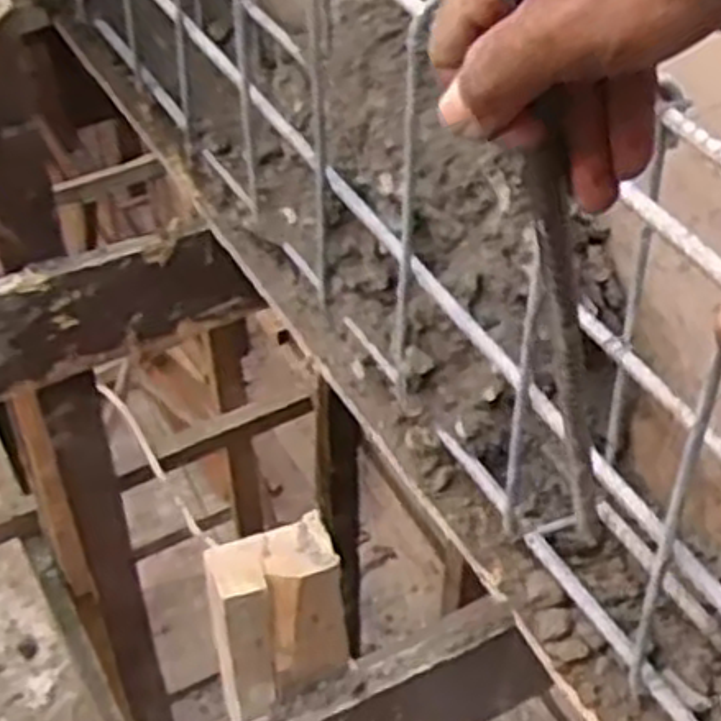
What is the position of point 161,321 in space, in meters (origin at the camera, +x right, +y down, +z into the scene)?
(-0.213, -0.042, 1.182)

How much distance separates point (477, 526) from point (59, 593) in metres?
1.477

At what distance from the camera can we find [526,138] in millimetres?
354

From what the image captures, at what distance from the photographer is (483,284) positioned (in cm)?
81.9

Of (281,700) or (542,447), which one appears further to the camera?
(542,447)

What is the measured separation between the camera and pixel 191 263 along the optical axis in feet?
3.804

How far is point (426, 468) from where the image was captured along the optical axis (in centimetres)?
88.3

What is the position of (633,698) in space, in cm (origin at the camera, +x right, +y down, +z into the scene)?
(18.5, 22.9, 72.9)

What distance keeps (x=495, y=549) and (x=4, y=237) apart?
556mm

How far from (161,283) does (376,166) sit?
0.376 metres

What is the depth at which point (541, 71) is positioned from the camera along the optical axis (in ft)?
1.042

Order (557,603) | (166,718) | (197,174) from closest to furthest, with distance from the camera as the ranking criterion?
(557,603)
(197,174)
(166,718)

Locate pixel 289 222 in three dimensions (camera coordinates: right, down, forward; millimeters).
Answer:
(-64, -125, 1010)

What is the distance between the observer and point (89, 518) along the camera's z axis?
1.443 metres

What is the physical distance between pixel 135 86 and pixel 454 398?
60.2 cm

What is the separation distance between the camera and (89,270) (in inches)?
43.15

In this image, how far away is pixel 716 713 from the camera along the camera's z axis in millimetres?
692

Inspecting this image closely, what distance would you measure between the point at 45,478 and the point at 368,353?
119.6 centimetres

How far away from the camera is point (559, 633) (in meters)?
0.765

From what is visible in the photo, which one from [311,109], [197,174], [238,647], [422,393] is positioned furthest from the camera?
[197,174]

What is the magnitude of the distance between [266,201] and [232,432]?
1313mm

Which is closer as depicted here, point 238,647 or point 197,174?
point 238,647
